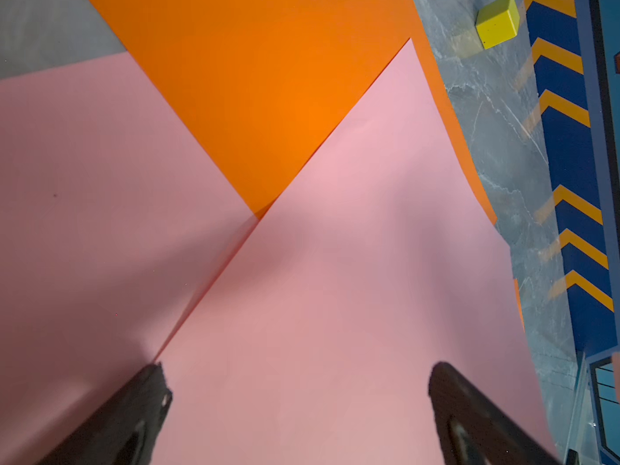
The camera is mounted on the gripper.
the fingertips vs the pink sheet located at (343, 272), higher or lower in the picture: lower
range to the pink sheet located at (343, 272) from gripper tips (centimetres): 7.1
